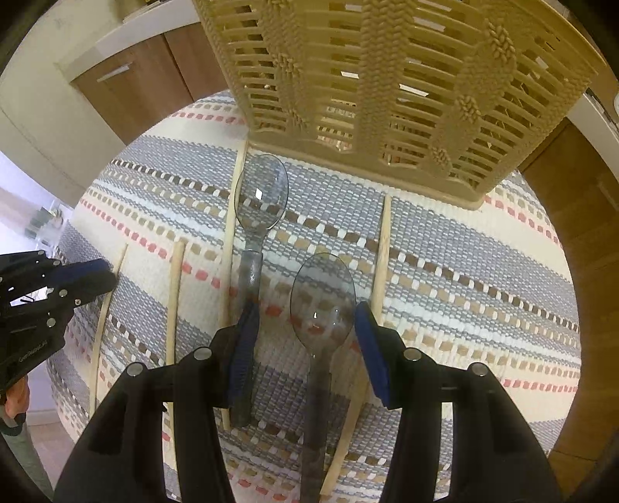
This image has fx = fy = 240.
Depth to the basket at [387, 77], please. Give it in inches. Format: JSON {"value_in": 2.9}
Depth to the spoons at [324, 296], please. Give it in inches. Format: JSON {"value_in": 4.8}
Depth to pixel [287, 293], please. Give it in inches. Format: JSON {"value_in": 4.9}
Depth to pixel [206, 272], please. Give it in inches. Format: JSON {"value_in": 5.2}
